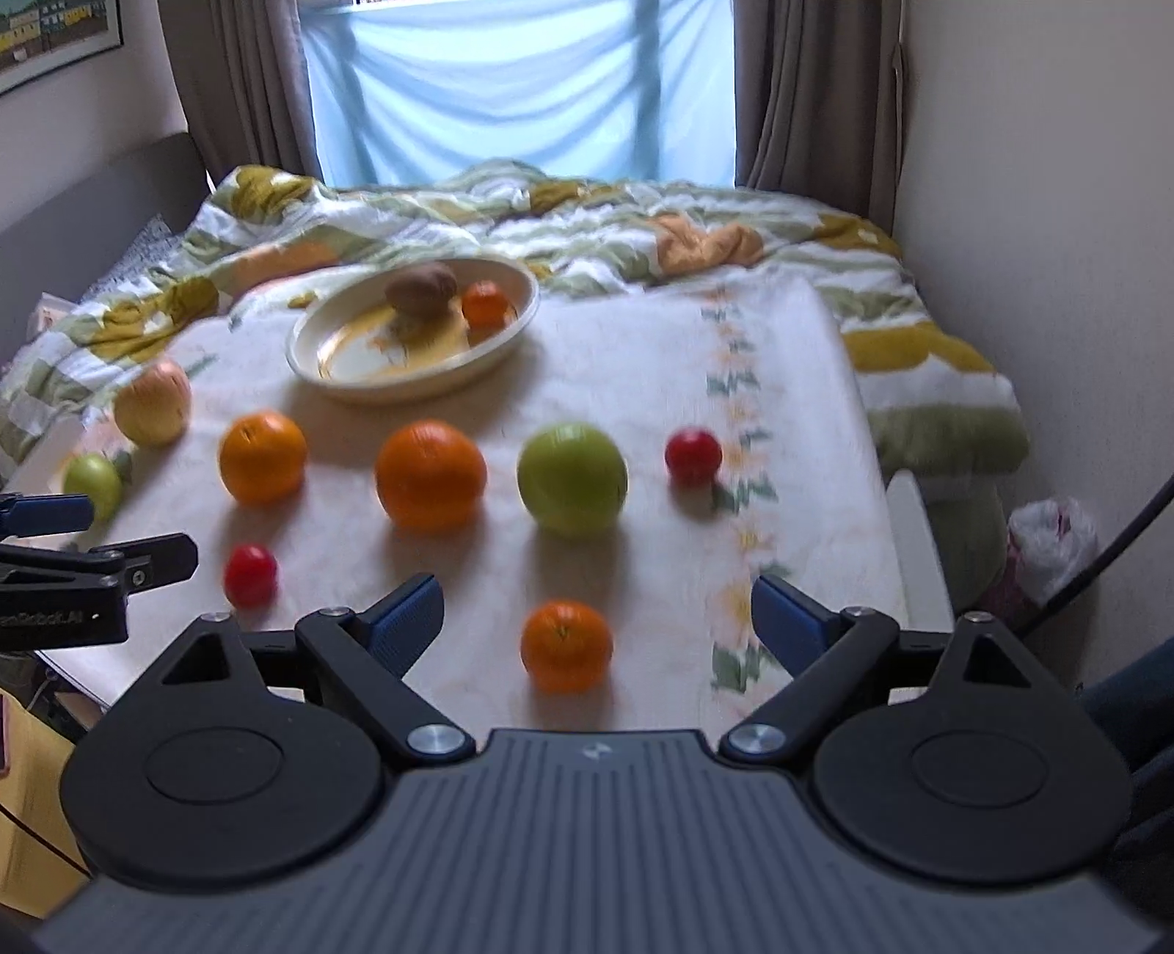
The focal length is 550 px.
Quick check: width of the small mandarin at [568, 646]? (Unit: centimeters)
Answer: Roughly 3.5 centimeters.
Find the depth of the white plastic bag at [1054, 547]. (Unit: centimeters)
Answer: It's roughly 50.7 centimeters from the lens.
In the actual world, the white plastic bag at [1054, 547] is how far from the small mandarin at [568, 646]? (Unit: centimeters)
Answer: They're about 67.6 centimeters apart.
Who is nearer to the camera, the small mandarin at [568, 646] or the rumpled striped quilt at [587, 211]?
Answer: Pretty sure it's the small mandarin.
